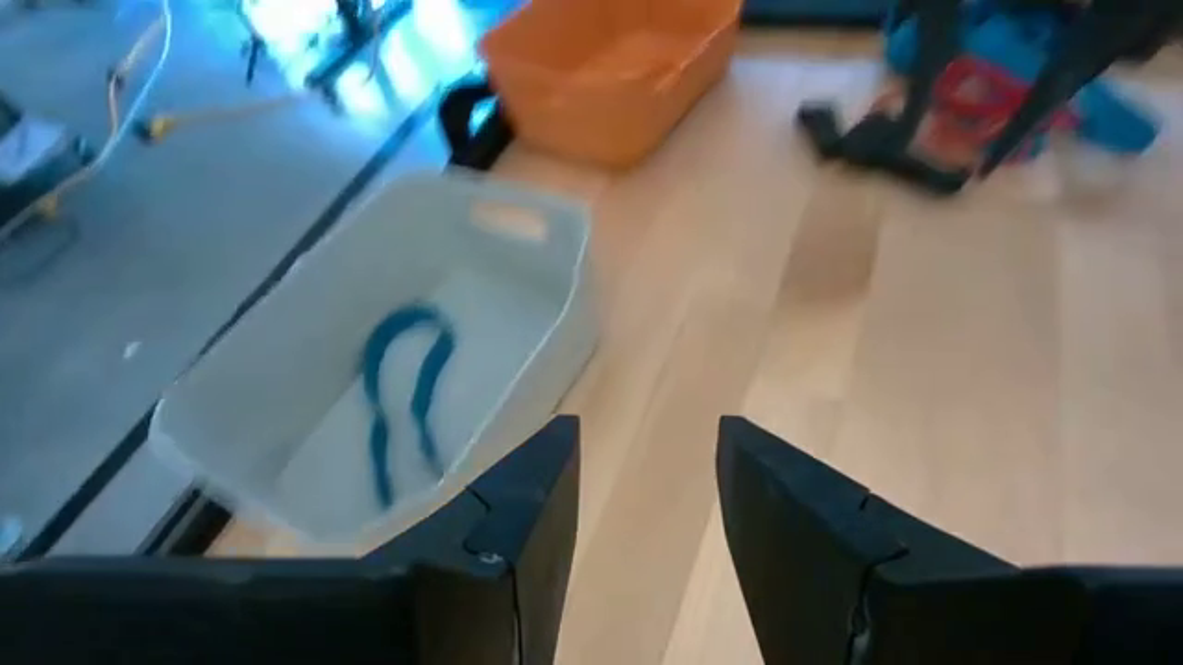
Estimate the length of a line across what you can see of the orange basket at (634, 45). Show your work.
Real size ~ 17.0 cm
Opposite edges: (492, 83), (714, 83)
Size in pixels = 714 - 492 = 222 px
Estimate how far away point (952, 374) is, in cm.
29.4
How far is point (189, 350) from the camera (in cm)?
165.8
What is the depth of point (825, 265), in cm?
35.0
